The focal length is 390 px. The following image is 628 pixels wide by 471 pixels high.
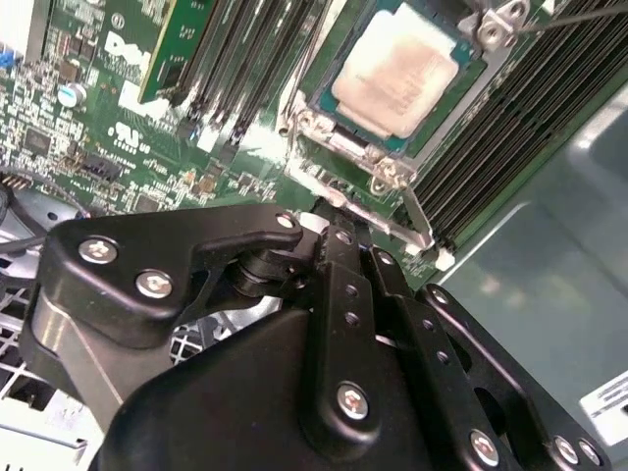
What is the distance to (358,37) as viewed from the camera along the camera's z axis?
15.5 centimetres

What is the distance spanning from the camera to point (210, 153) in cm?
19.2

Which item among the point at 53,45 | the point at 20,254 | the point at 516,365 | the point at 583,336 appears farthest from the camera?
the point at 20,254

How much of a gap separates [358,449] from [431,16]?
158 millimetres

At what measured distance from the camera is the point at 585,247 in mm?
157

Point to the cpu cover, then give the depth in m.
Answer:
[346, 138], 0.182 m

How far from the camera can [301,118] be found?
6.86 inches

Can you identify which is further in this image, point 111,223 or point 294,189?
point 294,189

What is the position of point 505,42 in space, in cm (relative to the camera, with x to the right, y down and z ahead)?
(8.1, -8.0, 16.1)

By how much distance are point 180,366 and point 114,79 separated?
0.16 metres

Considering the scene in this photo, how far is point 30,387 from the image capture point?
0.19m

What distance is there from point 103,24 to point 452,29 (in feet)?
0.47

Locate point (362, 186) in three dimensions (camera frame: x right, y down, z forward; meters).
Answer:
(0.026, -0.024, 0.202)

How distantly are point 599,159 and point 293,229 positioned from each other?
0.482 ft

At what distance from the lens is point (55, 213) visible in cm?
22.8

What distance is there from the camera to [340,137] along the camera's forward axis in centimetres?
18.2

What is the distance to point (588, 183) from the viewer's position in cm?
16.9

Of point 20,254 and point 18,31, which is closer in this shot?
point 18,31
